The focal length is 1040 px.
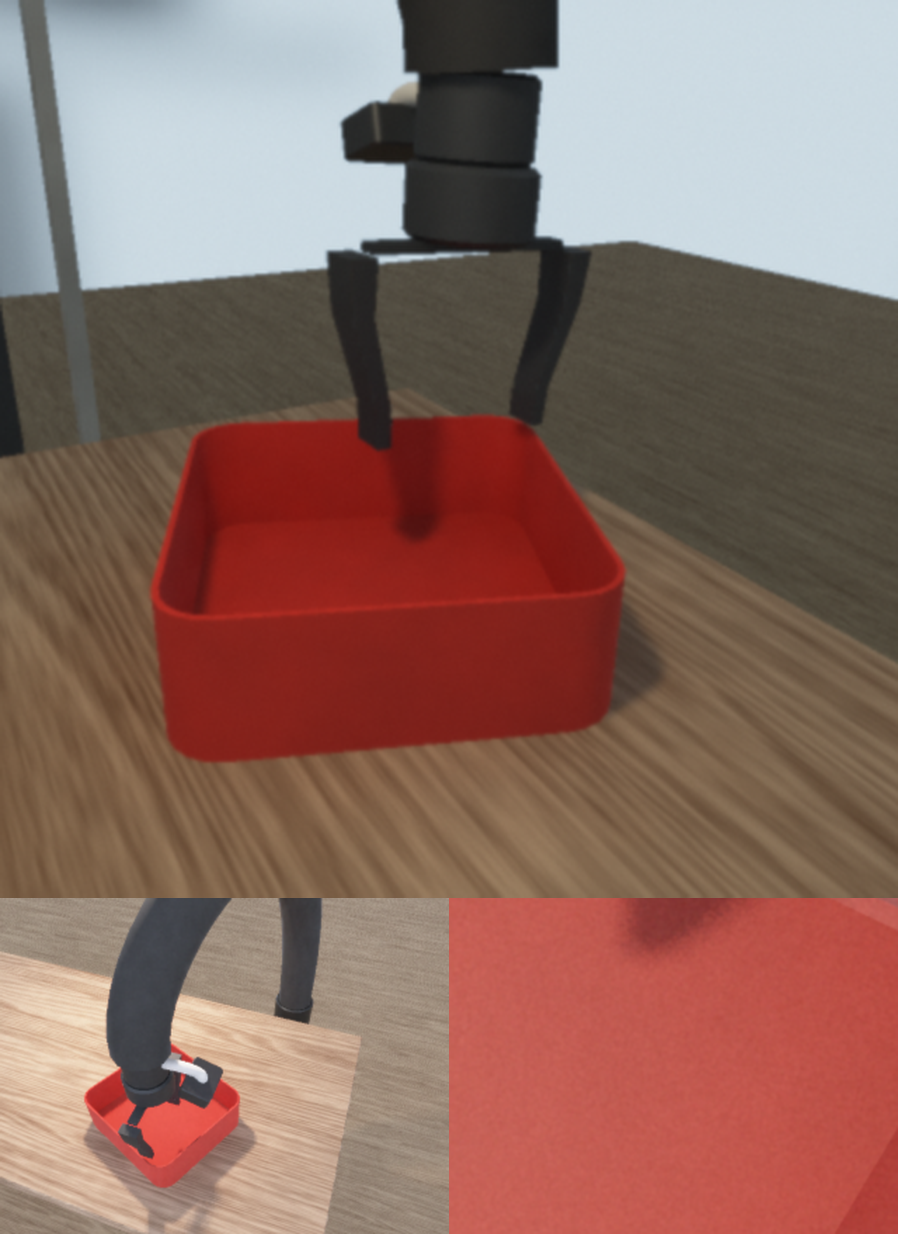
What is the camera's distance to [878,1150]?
0.772 ft

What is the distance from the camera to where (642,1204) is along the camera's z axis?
0.243 meters

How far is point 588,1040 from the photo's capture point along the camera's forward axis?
0.230m

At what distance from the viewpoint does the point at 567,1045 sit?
0.757 feet

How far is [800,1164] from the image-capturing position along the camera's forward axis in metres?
0.237

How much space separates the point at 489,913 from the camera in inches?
8.72

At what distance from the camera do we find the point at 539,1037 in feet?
0.756

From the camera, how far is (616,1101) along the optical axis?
0.235 m

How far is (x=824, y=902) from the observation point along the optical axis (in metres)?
0.217
